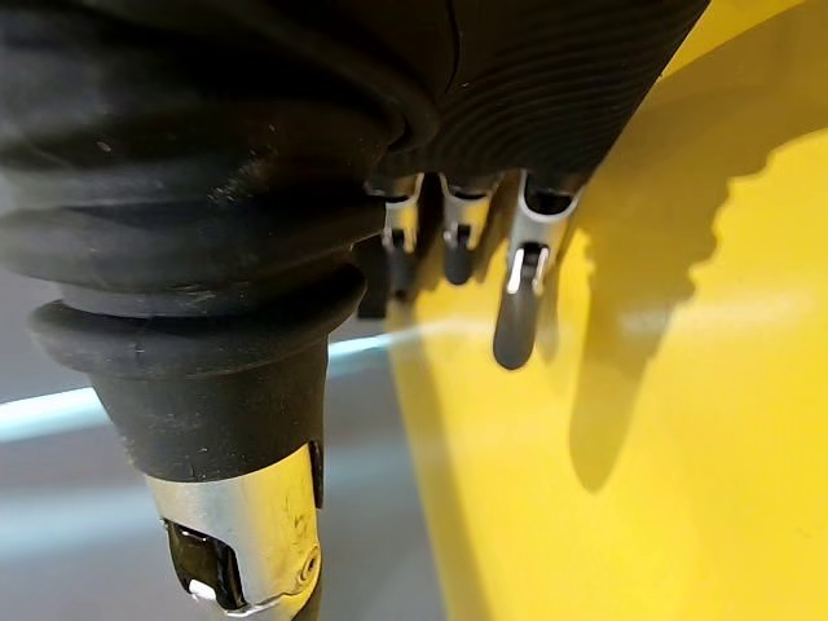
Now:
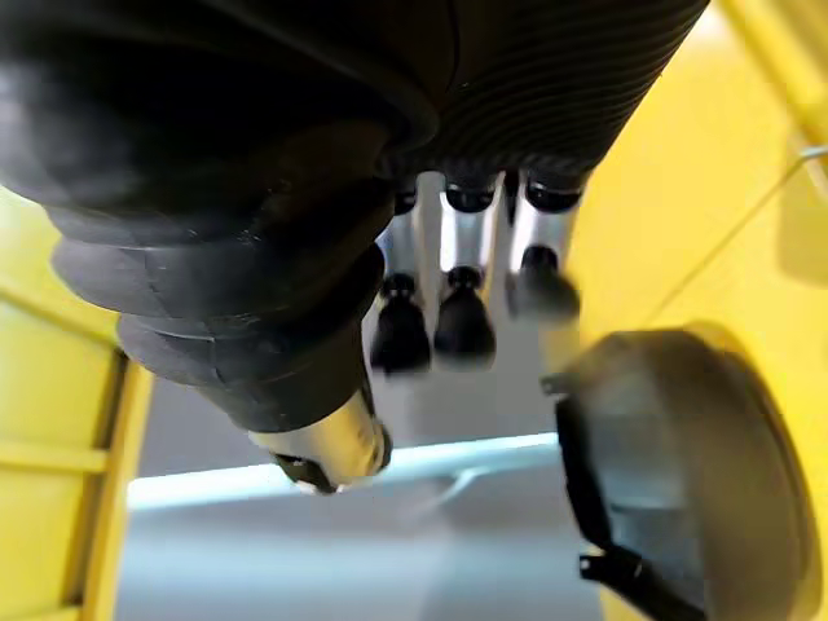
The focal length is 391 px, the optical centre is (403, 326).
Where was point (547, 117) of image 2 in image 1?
on the gripper
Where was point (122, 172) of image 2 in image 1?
on the gripper
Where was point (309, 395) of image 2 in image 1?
on the gripper
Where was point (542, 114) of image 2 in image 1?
on the gripper
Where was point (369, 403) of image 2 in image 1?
on the gripper
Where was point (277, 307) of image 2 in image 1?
on the gripper
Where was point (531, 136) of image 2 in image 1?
on the gripper
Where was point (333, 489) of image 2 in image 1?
on the gripper
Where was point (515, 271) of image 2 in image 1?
moved
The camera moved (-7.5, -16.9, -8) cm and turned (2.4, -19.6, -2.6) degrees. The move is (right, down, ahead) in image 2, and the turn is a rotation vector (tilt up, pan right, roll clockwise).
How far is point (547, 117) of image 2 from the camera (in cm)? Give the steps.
In image 1: it moves with the camera, so can't triangulate
Depth by eye ≈ 8.3 cm
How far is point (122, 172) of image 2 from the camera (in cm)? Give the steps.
In image 1: it moves with the camera, so can't triangulate
Depth by eye ≈ 4.5 cm
